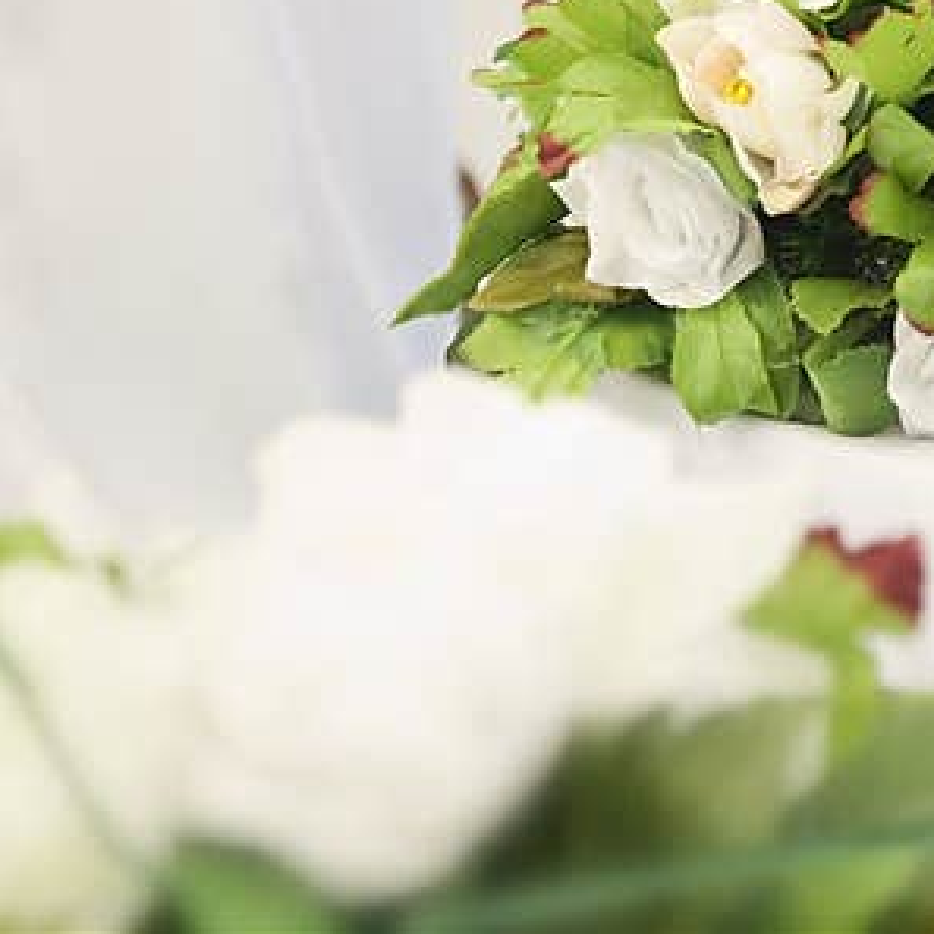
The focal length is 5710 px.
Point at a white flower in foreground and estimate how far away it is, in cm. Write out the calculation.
Position in the image: (457, 624)
Edges: (193, 750), (797, 485)
Size in pixels = sqrt((797 - 193)**2 + (750 - 485)**2) = 660 px
Actual size ~ 10.1 cm
Depth = focal length * actual size / size in pixels = 5710 * 10.1 / 660 = 87.4 cm
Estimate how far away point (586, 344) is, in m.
1.495
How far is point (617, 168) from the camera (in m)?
1.468
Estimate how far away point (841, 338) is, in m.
1.496
